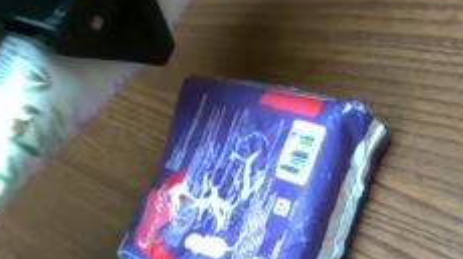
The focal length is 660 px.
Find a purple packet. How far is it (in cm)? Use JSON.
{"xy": [274, 149], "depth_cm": 35.5}
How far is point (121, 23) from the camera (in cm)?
30.6
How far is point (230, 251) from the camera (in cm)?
35.5
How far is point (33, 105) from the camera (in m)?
0.305
